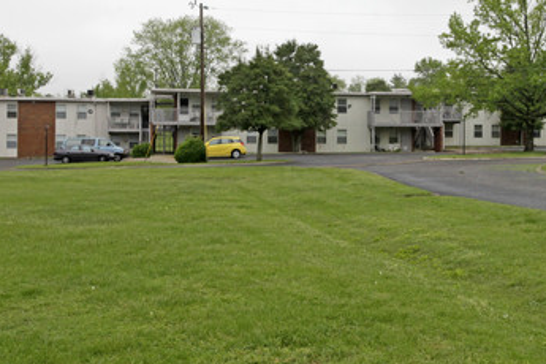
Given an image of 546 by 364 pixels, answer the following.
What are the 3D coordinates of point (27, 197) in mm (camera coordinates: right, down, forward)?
(-6726, 360, 16982)

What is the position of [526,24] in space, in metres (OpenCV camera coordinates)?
(20.22, -12.52, 43.58)

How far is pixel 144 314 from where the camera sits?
6.01 m

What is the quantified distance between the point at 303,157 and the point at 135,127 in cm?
1859

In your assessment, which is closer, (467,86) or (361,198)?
(361,198)

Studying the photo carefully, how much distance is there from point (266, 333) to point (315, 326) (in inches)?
18.3

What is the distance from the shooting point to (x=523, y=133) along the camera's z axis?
58.6m

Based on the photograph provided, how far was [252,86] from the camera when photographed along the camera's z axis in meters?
40.6

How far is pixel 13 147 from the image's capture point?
2201 inches

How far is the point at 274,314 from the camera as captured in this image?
581cm

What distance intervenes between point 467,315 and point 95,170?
1074 inches

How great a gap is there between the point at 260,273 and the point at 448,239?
12.4ft

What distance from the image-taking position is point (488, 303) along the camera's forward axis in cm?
641

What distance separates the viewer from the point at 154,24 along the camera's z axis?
7501 centimetres

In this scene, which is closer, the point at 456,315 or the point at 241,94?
the point at 456,315

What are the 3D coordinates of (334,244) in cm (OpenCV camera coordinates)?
(107, 105, 994)

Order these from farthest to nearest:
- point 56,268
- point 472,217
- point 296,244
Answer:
point 472,217 → point 296,244 → point 56,268

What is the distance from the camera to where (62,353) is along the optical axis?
16.4 ft

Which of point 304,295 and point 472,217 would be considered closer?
point 304,295

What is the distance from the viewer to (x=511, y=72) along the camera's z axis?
4318cm

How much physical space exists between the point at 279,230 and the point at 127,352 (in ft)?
20.7

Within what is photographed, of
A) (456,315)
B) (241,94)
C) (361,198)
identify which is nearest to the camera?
(456,315)

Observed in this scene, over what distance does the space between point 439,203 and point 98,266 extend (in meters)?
8.62
